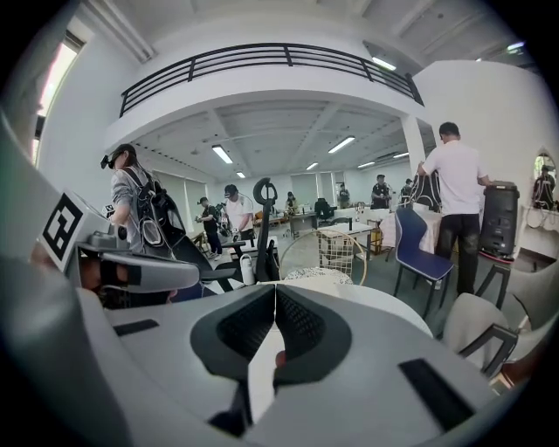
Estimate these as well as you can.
Question: Would you say the spot at pixel (224, 182) sits under 40ft away from the camera? Answer yes or no.
Answer: Yes.

Question: Where along the depth axis is the spot at pixel (336, 104), counting from the camera? Reply in plain English.
Answer: In this image, the depth of the spot at pixel (336, 104) is roughly 5.1ft.

Question: From the camera, how far is the spot at pixel (276, 124)? Reply in plain English.
Answer: The distance from the camera to the spot at pixel (276, 124) is 7.9ft.

Question: nearer the camera? the spot at pixel (244, 313) or the spot at pixel (250, 251)
Reply in plain English.
Answer: Of the spot at pixel (244, 313) and the spot at pixel (250, 251), the camera is closer to the spot at pixel (244, 313).

Question: In this photo, does the spot at pixel (355, 122) lie less than 5ft from the point the shot was taken from? Answer yes or no.
Answer: No.

Question: I'd like to know the distance between the spot at pixel (224, 182) and the spot at pixel (355, 122). Reply in plain English.
Answer: Between the spot at pixel (224, 182) and the spot at pixel (355, 122), the distance is 15.5ft.

